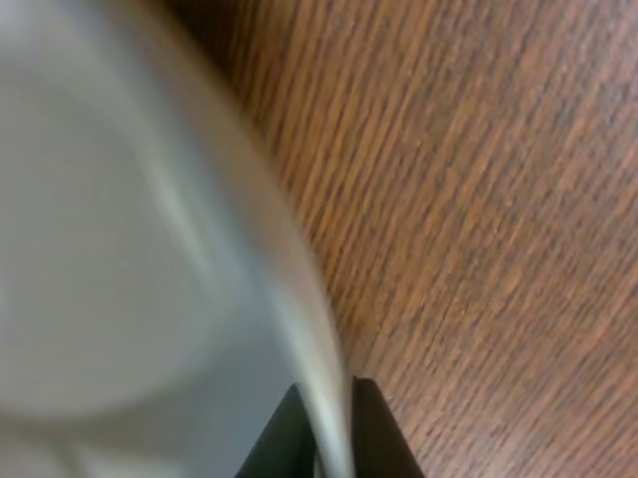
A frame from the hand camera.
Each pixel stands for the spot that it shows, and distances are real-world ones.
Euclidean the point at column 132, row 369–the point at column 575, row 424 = 0.097 metres
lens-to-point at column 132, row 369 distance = 0.112 metres
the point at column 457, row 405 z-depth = 0.104 metres
